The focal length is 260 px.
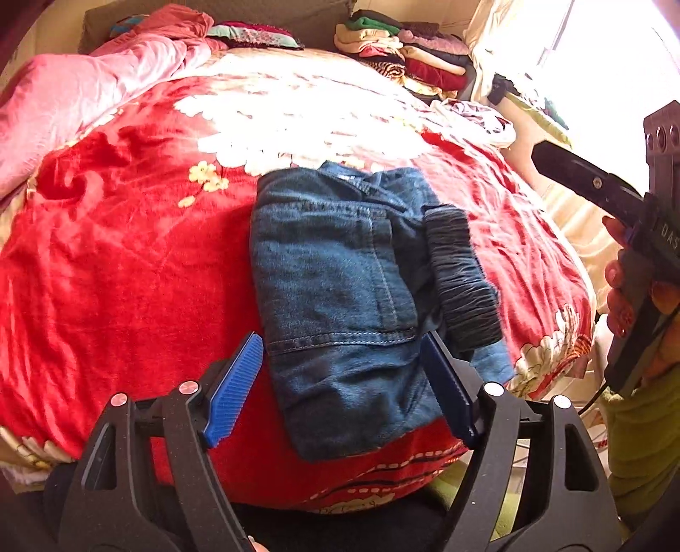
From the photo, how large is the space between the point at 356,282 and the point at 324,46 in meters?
2.127

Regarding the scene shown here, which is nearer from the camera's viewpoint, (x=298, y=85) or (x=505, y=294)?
(x=505, y=294)

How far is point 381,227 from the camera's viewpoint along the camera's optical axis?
174 mm

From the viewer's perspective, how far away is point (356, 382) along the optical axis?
0.115m

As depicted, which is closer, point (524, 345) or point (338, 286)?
point (338, 286)

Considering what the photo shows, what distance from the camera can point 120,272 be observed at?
5.52 inches

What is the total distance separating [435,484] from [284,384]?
9.61 inches

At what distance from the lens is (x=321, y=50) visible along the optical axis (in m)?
1.298

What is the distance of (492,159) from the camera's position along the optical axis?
0.424 meters

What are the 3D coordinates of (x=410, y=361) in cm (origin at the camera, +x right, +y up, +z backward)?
(3.8, -4.8, -12.9)

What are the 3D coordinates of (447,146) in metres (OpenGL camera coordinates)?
(0.197, 0.227, -0.409)

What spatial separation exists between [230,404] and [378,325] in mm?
85

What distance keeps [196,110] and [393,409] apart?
0.397 metres

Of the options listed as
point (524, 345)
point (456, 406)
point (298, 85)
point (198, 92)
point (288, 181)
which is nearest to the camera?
point (456, 406)

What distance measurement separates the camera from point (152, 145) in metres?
0.222

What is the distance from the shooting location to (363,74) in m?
0.839

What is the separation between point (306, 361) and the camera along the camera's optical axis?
0.405ft
